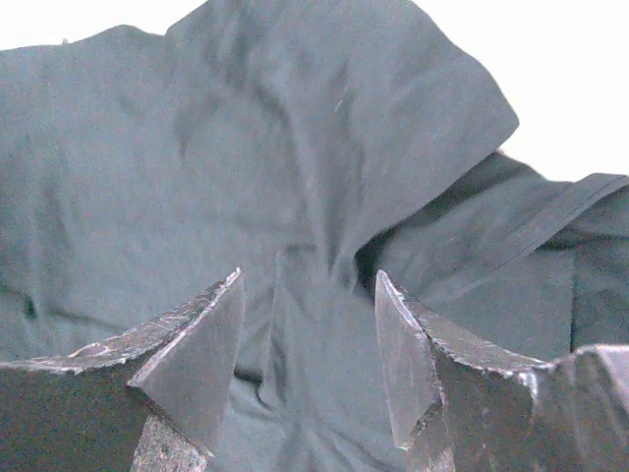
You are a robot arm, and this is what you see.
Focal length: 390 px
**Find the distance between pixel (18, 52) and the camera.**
Approximately 287 mm.

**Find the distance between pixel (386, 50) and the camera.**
Approximately 225 mm.

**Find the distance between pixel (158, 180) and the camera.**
Approximately 281 mm.

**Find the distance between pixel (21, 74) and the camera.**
Approximately 290 mm.

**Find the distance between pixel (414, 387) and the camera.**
Approximately 81 mm.

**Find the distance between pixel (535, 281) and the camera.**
Approximately 233 mm.

